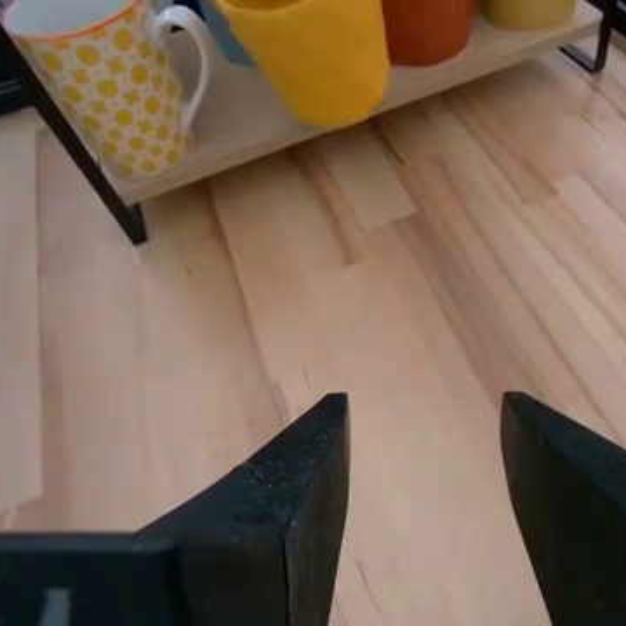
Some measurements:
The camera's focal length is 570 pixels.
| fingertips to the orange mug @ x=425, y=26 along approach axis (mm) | 358 |
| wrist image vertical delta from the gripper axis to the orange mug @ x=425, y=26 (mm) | 108 up |
